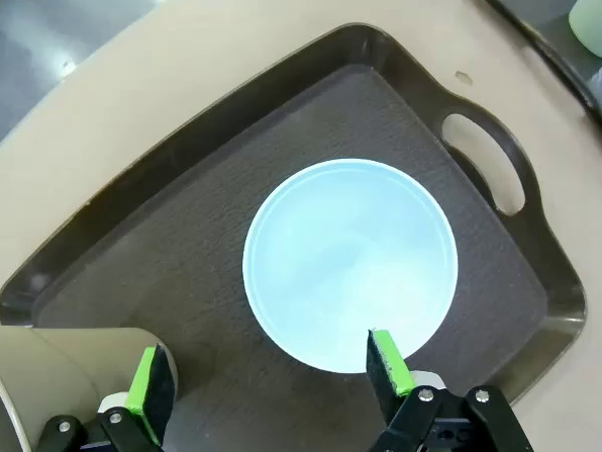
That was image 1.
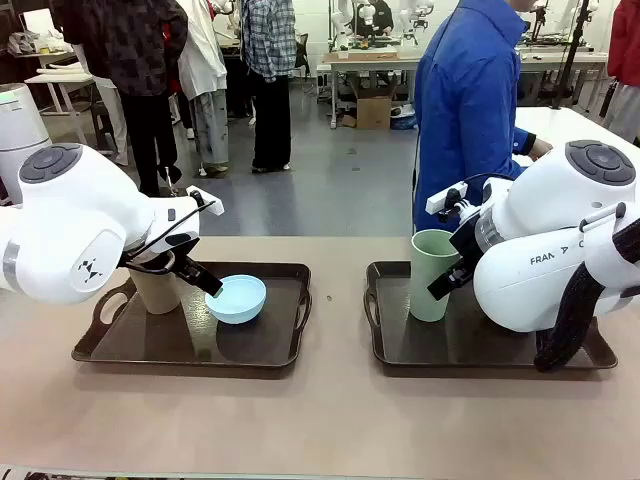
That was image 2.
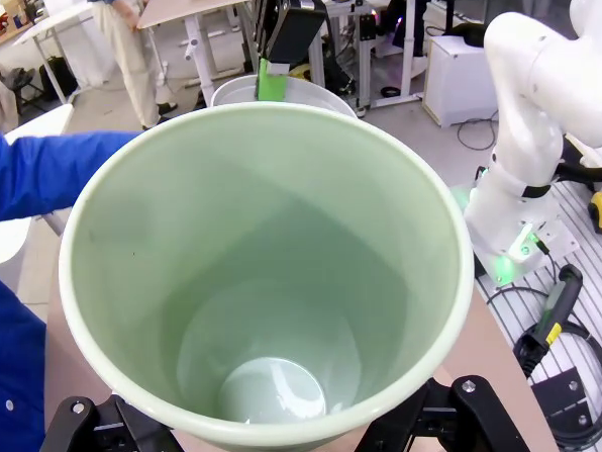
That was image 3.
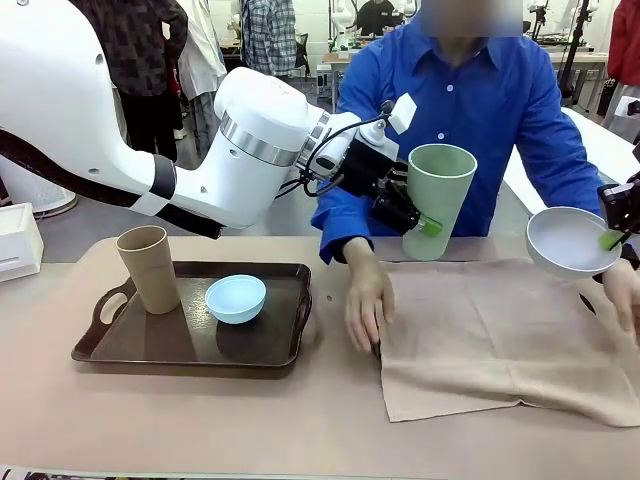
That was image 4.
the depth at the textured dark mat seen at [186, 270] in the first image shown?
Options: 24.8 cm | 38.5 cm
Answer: 24.8 cm
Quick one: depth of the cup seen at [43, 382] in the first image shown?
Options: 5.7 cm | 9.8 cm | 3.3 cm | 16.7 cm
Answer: 9.8 cm
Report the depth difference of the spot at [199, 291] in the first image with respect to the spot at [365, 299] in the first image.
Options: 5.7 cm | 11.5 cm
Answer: 5.7 cm
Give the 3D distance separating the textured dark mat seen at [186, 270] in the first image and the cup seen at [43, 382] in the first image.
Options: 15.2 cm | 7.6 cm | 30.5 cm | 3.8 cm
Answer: 15.2 cm
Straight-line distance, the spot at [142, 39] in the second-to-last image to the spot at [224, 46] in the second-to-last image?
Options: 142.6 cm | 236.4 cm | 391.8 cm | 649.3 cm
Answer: 142.6 cm
